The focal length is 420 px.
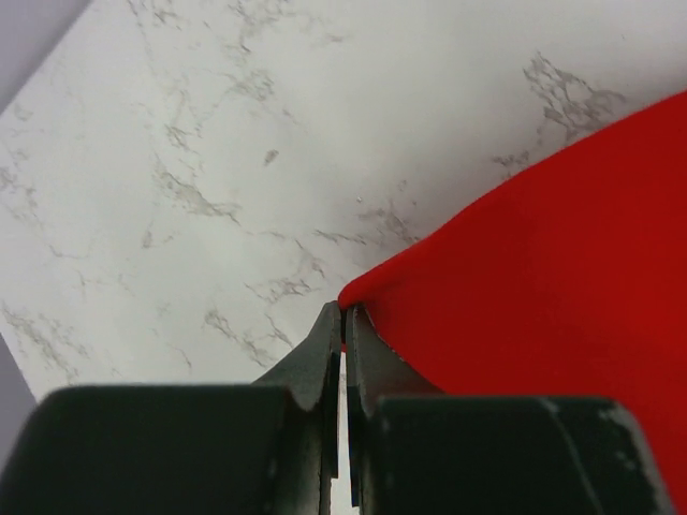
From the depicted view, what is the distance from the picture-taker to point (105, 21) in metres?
0.285

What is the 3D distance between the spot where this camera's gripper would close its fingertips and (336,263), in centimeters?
9.8

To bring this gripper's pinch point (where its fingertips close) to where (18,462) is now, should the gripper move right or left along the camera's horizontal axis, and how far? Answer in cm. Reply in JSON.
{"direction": "left", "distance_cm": 2.3}

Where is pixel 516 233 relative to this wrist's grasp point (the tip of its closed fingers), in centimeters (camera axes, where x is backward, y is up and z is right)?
(-4.1, 3.0, 7.8)

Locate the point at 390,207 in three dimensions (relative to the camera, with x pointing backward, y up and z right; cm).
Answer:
(-23.3, 2.8, 2.2)

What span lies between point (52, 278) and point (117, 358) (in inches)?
3.35

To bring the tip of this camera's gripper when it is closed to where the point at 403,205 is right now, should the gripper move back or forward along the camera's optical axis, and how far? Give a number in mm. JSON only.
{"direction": "forward", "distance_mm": 81}

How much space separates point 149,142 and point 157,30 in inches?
2.83

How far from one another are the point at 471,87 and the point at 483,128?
22 millimetres

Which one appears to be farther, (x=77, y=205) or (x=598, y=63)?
(x=77, y=205)

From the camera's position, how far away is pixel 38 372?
0.338 metres

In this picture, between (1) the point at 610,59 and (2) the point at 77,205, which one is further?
(2) the point at 77,205

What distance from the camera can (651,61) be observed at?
18.8cm

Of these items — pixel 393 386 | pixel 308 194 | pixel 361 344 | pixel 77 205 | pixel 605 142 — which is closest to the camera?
pixel 393 386

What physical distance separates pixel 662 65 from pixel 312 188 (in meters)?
0.179

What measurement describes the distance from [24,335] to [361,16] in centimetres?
35.3

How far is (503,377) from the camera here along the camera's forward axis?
19.8cm

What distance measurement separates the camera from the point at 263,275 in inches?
10.35

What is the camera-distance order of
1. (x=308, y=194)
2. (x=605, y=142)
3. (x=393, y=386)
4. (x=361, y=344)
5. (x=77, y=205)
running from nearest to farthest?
(x=393, y=386) < (x=361, y=344) < (x=605, y=142) < (x=308, y=194) < (x=77, y=205)

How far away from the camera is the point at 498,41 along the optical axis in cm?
20.8

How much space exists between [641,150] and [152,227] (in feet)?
0.928

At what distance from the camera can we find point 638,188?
0.180m

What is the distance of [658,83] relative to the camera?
0.617ft

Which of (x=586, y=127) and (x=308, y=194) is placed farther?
(x=308, y=194)

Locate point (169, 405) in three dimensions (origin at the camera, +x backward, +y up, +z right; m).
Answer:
(-0.033, -0.012, -0.014)

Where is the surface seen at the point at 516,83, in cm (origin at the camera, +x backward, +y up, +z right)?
(-20.7, 8.7, 8.3)

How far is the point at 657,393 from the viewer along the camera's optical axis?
0.620ft
